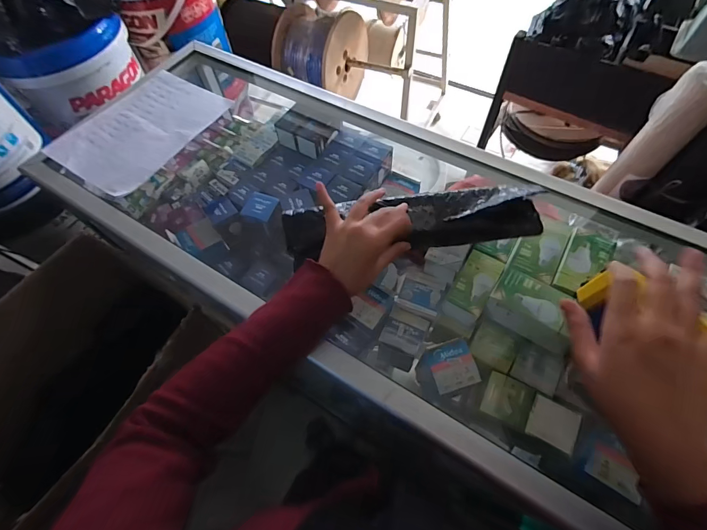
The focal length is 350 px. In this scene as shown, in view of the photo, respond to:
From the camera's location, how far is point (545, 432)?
18.02 inches

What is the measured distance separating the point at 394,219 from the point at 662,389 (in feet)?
0.817

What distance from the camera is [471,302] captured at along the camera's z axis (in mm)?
510

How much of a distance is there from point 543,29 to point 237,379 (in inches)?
61.15

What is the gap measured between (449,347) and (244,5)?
1.729 meters

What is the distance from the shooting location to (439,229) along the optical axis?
41.5cm

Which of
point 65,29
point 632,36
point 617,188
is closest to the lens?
point 65,29

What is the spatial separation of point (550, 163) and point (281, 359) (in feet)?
6.751

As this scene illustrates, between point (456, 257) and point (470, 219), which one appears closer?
point (470, 219)

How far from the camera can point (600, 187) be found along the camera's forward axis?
116.6cm

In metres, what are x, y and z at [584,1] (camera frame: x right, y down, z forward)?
(0.802, -0.917, 1.213)

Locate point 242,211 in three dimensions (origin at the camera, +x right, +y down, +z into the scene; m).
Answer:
(-0.184, -0.088, 0.577)

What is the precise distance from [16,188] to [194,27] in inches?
25.57

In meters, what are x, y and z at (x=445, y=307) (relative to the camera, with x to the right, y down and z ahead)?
(0.143, 0.066, 0.543)

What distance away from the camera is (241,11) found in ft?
5.037

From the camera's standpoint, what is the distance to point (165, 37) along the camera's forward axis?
996 mm

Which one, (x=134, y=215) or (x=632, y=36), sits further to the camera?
(x=632, y=36)

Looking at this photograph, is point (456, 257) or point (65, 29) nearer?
point (456, 257)

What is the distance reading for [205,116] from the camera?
594 millimetres

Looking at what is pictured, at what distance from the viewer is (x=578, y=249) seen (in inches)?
20.05

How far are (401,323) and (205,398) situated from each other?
30.4cm

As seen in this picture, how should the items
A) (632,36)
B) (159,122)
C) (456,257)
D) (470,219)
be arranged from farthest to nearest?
(632,36) > (159,122) > (456,257) > (470,219)

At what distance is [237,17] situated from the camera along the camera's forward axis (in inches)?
60.87
